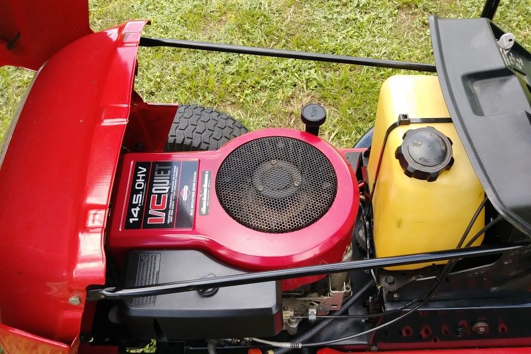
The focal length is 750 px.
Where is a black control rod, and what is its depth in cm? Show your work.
Pixel: (302, 271)
Endpoints: (87, 298), (525, 246)
Apparent size = √((525 - 87)² + (298 - 246)²) = 441 px
Physical size ≈ 65.9 cm
Depth = focal length × physical size / apparent size = 750 × 65.9 / 441 = 112.1 cm
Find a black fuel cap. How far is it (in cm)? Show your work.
Pixel: (425, 153)
Endpoints: (395, 153), (451, 153)
Apparent size = 451 - 395 = 56 px
Physical size ≈ 8.8 cm
Depth = focal length × physical size / apparent size = 750 × 8.8 / 56 = 117.9 cm
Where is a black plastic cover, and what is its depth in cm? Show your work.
Pixel: (195, 304)
Endpoints: (125, 285), (281, 317)
Apparent size = √((281 - 125)² + (317 - 285)²) = 159 px
Physical size ≈ 24.8 cm
Depth = focal length × physical size / apparent size = 750 × 24.8 / 159 = 117.0 cm
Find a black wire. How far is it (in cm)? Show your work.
Pixel: (420, 300)
Endpoints: (301, 346), (492, 224)
Apparent size = √((492 - 301)² + (346 - 224)²) = 227 px
Physical size ≈ 38.0 cm
Depth = focal length × physical size / apparent size = 750 × 38.0 / 227 = 125.6 cm
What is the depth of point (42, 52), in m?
1.35
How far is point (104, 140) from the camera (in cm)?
118.0
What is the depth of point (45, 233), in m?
1.12
